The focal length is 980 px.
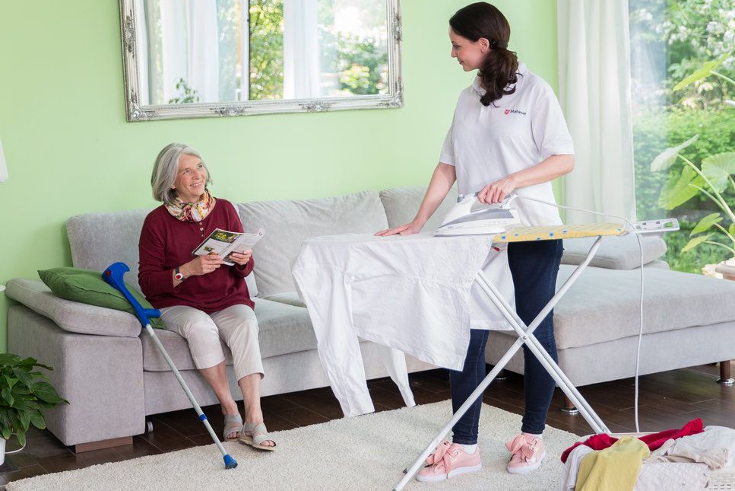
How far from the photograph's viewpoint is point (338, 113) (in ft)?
15.4

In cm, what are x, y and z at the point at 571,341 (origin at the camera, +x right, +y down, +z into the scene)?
(75, 35, 361)

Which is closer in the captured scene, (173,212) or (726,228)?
(173,212)

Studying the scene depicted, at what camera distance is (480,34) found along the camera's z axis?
2.82 metres

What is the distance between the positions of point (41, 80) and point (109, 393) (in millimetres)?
1432

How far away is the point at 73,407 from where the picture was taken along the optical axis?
3.28 m

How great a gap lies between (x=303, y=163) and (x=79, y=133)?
1053 mm

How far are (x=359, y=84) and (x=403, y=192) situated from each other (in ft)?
1.86

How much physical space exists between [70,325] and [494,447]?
1463 mm

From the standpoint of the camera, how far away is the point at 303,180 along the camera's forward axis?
465cm

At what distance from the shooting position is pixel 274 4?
444cm

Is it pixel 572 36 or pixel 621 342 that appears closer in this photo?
pixel 621 342

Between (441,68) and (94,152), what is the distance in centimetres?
181

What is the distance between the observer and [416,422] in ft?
11.6

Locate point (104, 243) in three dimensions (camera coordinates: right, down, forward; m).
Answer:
(-1.05, -0.01, 3.93)

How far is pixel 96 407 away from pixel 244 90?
1.70m

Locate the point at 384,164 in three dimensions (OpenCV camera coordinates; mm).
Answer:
(87, -404, 4867)

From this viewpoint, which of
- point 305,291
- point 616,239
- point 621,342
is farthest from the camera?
point 616,239

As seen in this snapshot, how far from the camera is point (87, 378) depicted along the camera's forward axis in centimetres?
330

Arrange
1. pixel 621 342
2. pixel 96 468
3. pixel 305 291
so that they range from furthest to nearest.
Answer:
pixel 621 342
pixel 96 468
pixel 305 291

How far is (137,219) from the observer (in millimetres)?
4007

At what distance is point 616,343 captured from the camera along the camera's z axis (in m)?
3.73

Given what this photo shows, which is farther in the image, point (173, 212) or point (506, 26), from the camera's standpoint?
point (173, 212)
